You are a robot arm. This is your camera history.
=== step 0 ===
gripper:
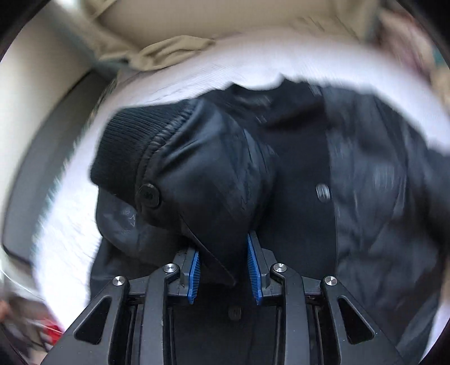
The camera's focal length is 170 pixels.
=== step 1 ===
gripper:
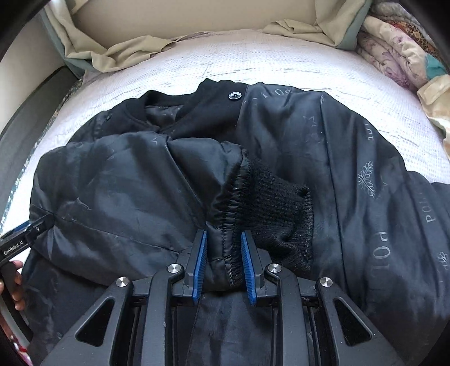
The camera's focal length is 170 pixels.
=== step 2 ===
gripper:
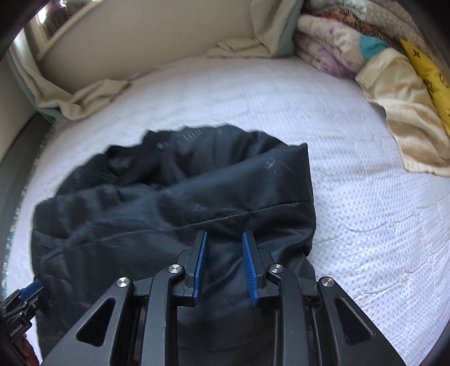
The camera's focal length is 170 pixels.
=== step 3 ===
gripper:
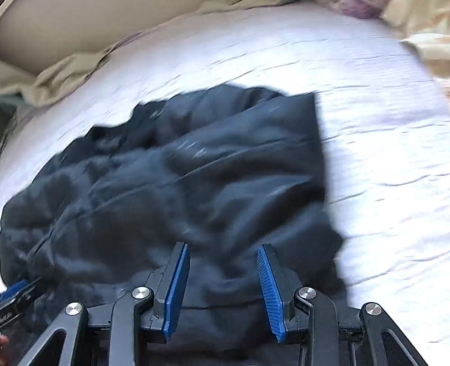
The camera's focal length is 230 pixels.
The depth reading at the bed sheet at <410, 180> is 7 inches.
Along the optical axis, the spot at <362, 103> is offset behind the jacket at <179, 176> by 2 inches.
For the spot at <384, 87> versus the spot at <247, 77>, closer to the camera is the spot at <384, 87>.
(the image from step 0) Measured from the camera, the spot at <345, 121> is 6 inches away.
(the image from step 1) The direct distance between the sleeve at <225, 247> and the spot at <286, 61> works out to 14 inches.
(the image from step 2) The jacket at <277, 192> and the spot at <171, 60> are 31 inches apart.
